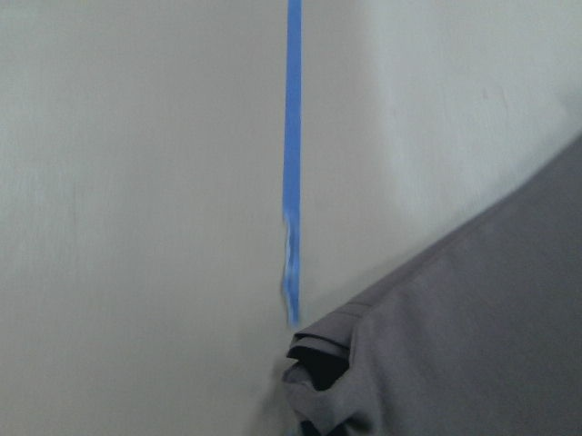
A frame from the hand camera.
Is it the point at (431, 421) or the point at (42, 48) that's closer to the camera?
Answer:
The point at (431, 421)
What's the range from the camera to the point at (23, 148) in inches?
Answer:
10.5 inches
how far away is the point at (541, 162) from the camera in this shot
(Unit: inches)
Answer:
9.7 inches
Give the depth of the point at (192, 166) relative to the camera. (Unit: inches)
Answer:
10.0 inches
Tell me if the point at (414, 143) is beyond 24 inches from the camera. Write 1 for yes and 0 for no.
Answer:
0
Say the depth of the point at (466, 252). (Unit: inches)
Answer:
8.7 inches
